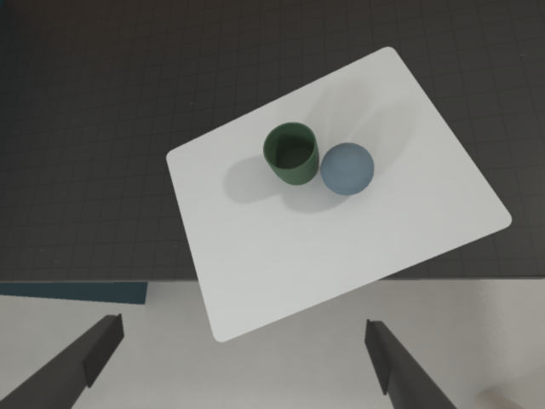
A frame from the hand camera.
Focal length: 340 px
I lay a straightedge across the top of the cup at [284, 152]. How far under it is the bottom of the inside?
6 cm
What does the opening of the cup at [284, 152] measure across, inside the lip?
6 cm
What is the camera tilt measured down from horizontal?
66°
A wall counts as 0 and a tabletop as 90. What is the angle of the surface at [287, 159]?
89°
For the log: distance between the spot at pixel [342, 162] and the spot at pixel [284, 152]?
12 cm
